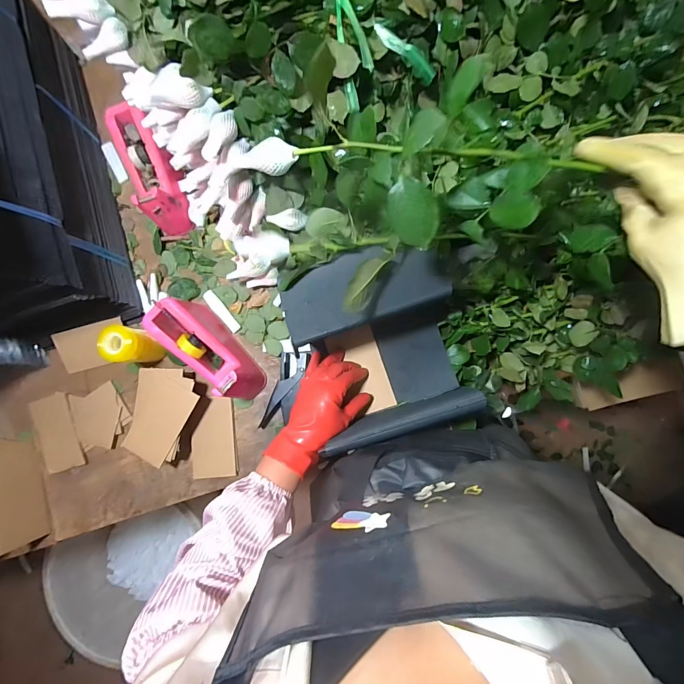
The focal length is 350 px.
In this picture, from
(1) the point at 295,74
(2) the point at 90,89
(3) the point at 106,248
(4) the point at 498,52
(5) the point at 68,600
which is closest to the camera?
(1) the point at 295,74

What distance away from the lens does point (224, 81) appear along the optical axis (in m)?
0.460

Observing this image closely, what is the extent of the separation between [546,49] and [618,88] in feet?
0.407

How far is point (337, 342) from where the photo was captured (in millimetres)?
610

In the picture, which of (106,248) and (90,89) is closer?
(106,248)

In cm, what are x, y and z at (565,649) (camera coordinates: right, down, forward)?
(10.4, 14.3, 16.1)

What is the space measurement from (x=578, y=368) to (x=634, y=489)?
121.3 centimetres

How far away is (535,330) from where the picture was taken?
560 mm

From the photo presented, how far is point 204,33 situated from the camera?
0.404m

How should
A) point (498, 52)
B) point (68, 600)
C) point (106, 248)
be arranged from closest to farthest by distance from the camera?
point (498, 52), point (106, 248), point (68, 600)

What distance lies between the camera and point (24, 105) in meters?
0.504

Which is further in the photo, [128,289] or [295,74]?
[128,289]

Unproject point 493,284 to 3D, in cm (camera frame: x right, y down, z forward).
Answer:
(22.7, -8.6, 51.9)

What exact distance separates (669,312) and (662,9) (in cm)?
54.2

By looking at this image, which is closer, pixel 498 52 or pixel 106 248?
pixel 498 52

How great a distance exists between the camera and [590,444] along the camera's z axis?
4.303 feet

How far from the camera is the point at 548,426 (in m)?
1.350

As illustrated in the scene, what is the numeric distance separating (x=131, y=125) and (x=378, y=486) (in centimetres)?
69.9

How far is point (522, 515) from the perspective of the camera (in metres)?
0.235

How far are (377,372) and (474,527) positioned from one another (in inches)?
13.40

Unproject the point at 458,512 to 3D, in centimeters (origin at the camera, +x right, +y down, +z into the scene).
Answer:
(8.3, 12.2, 24.7)

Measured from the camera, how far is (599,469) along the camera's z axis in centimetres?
130.4

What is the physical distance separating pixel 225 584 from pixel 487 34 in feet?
2.641
